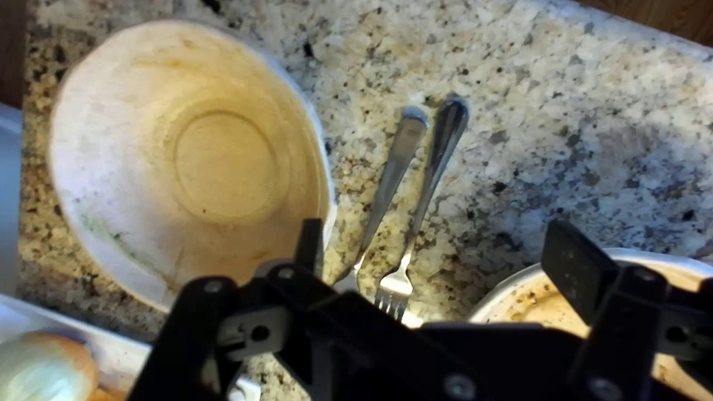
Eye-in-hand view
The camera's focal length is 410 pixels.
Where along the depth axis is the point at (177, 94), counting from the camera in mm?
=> 300 mm.
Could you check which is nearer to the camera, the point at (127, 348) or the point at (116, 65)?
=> The point at (116, 65).
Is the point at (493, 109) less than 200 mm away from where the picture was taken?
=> No.
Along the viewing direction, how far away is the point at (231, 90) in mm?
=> 300 mm.
